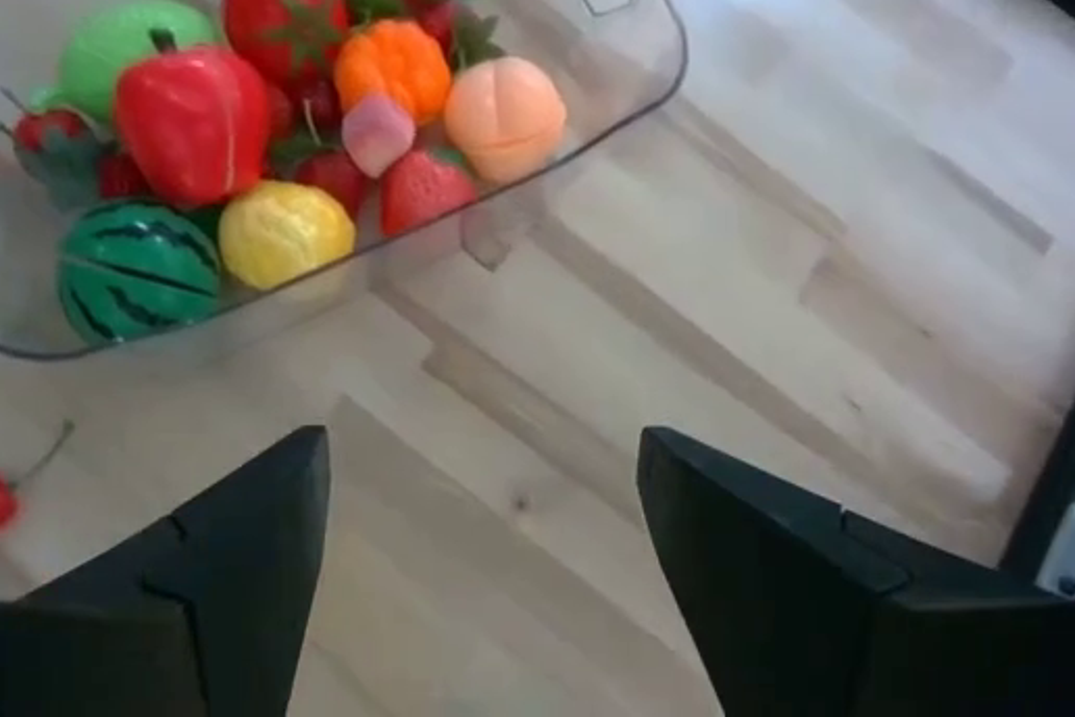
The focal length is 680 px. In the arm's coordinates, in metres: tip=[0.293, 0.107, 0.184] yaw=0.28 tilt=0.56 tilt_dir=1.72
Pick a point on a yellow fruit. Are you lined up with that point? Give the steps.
Yellow fruit: pixel (286, 226)
Where the gripper would land: (428, 469)
Gap right in the image ≈ -0.060 m
Gap up in the image ≈ 0.092 m
Image right, in the arm's axes = (cos(yaw), sin(yaw)) = (cos(0.28), sin(0.28)) = (0.961, 0.276)
Image up, in the arm's axes = (-sin(yaw), cos(yaw)) = (-0.276, 0.961)
Move = gap right × image right + gap up × image up = -0.060 × (0.961, 0.276) + 0.092 × (-0.276, 0.961) = (-0.083, 0.072) m
New position = tip + move = (0.293, 0.107) + (-0.083, 0.072) = (0.210, 0.179) m
Length of the move = √((-0.083)² + 0.072²) = 0.110 m
Lined up (within 0.02 m)? 0.110 ≥ 0.02, so no
